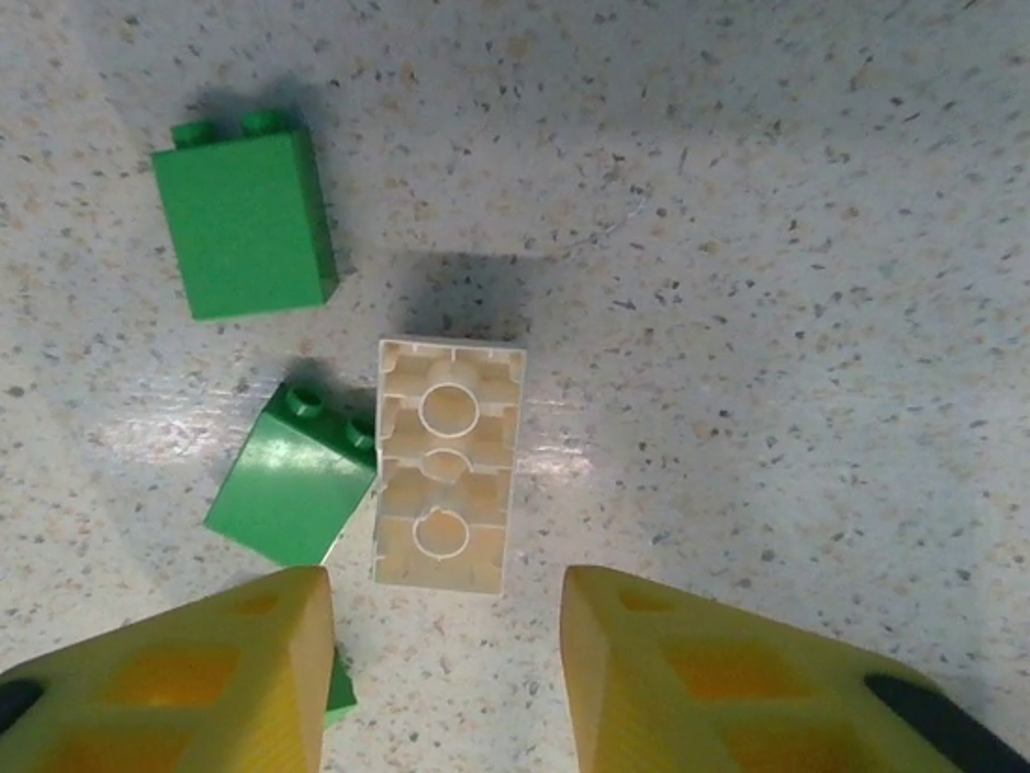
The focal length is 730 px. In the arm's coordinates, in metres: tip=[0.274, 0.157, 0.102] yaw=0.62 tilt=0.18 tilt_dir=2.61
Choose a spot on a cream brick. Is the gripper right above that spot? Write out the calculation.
Cream brick: at (445, 465)
Spot straight below the gripper: (467, 398)
Gap right in the picture ≈ -0.006 m
Gap up in the picture ≈ -0.017 m
Picture right, in the arm's axes = (cos(yaw), sin(yaw)) = (cos(0.62), sin(0.62)) = (0.814, 0.581)
Picture up, in the arm's axes = (-sin(yaw), cos(yaw)) = (-0.581, 0.814)
Move = gap right × picture right + gap up × picture up = -0.006 × (0.814, 0.581) + (-0.017) × (-0.581, 0.814) = (0.005, -0.017) m
New position = tip + move = (0.274, 0.157) + (0.005, -0.017) = (0.279, 0.140) m
Length of the move = √(0.005² + (-0.017)²) = 0.018 m
Lined up (within 0.02 m)? 0.018 < 0.02, so yes
